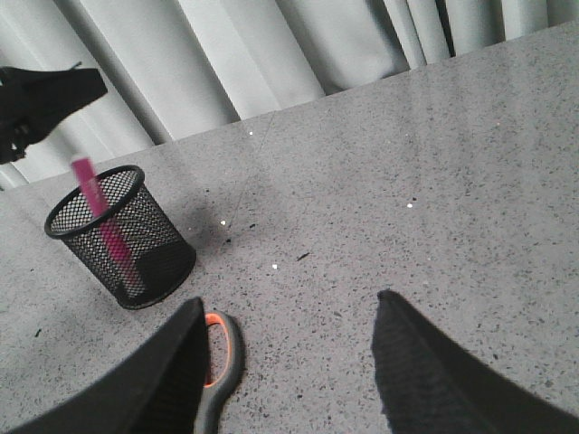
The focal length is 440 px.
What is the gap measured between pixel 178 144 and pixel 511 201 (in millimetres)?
478

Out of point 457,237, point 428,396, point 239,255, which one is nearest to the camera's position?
point 428,396

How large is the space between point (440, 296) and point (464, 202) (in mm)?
91

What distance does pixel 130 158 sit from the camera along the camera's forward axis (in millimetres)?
686

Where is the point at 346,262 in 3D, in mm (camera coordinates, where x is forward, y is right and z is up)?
(335, 40, -42)

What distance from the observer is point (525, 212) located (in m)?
0.30

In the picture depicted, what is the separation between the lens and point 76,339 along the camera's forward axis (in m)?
0.39

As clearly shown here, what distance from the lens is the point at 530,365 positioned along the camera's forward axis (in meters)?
0.23

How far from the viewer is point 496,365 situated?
233 millimetres

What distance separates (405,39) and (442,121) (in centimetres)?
16.5

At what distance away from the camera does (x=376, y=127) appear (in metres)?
0.48

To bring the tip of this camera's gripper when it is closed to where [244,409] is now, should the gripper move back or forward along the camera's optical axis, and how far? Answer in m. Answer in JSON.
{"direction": "forward", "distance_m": 0.154}

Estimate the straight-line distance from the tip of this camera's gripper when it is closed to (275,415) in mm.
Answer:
169

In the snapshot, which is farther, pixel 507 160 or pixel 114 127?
pixel 114 127

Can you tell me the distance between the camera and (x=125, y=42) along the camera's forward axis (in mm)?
582

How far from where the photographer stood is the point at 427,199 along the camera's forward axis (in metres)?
0.35

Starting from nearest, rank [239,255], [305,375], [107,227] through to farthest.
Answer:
[305,375], [107,227], [239,255]

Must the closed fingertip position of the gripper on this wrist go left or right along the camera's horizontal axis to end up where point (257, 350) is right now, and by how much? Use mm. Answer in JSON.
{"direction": "left", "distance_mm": 25}

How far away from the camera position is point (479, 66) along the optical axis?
0.49 m

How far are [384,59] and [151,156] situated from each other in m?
0.36

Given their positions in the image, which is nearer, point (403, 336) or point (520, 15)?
point (403, 336)

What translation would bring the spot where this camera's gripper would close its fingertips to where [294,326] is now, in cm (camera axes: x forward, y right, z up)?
(18.8, 0.0, -5.1)

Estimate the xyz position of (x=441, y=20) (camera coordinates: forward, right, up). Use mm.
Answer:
(548, 183, 229)

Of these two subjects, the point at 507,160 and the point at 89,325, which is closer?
the point at 507,160

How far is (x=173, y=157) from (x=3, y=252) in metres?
0.26

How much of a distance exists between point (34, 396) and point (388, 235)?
12.00 inches

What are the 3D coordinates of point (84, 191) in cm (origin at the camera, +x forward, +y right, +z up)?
(38.6, -18.0, 1.4)
